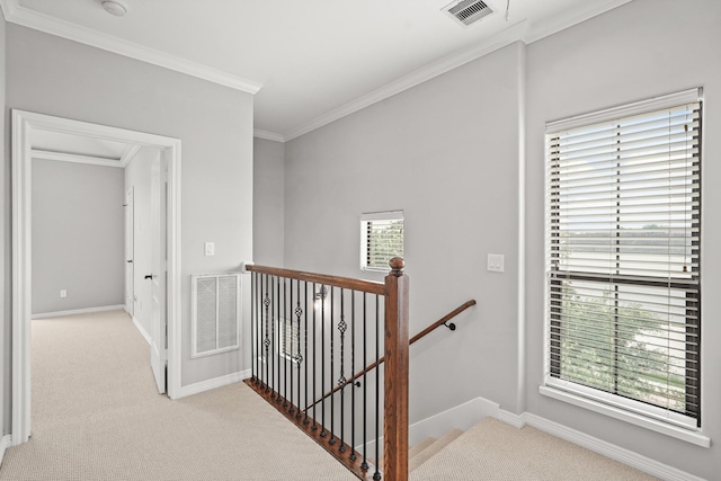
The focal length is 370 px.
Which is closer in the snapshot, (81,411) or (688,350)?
(688,350)

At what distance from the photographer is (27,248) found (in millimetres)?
2307

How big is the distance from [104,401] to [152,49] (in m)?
2.65

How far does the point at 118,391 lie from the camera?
9.74ft

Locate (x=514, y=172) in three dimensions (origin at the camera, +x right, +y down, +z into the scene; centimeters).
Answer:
(105, -46, 252)

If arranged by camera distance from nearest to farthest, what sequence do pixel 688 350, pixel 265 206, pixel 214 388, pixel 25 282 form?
pixel 688 350
pixel 25 282
pixel 214 388
pixel 265 206

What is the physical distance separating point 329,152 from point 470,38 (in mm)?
2057

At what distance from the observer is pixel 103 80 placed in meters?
2.61

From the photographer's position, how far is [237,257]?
3.28 metres

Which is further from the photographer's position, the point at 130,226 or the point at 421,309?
the point at 130,226

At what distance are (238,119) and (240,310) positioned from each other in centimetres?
169

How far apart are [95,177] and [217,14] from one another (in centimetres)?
495

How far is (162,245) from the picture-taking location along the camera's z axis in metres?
2.98

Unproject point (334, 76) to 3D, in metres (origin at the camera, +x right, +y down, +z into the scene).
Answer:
(-0.23, -1.45, 3.27)

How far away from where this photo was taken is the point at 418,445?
2957 millimetres

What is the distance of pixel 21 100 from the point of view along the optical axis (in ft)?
7.55

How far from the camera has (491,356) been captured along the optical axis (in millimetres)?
2613

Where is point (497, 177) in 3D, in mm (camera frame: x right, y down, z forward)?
(967, -446, 2617)

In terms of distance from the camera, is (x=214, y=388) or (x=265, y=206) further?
(x=265, y=206)

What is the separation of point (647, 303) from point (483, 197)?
3.78 feet

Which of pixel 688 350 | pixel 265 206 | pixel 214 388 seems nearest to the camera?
pixel 688 350

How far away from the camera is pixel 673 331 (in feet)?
6.42

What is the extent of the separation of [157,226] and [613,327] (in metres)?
3.37
